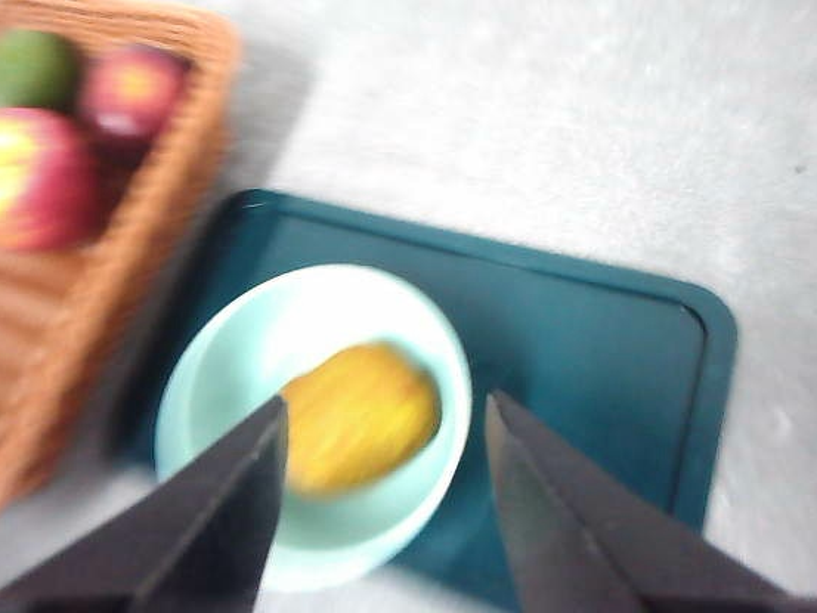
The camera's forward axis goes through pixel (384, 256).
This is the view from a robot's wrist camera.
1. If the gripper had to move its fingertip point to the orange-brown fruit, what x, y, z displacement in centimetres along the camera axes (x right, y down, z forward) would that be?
-1.1, 3.4, 14.3
